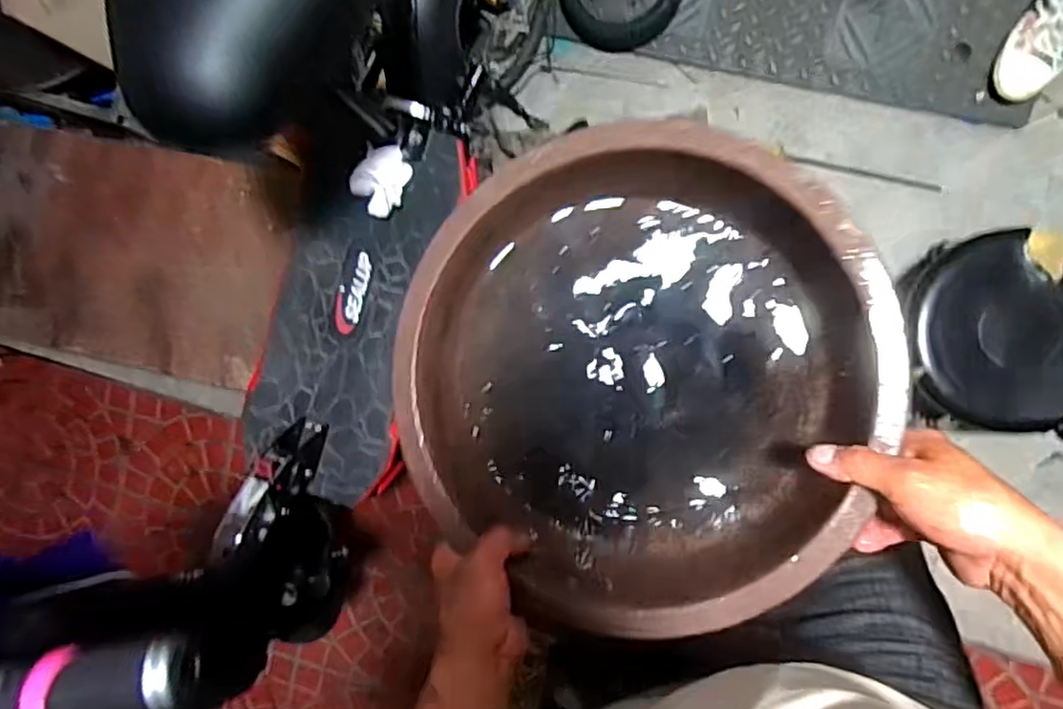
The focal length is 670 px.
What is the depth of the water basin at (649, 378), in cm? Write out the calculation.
Edges: (655, 118), (655, 641)
Actual size ≈ 42.2 cm
Size in the image = 641 − 118 = 523 px
Distance = focal length × actual size ÷ size in the image = 670 × 42.2 ÷ 523 = 54.1 cm
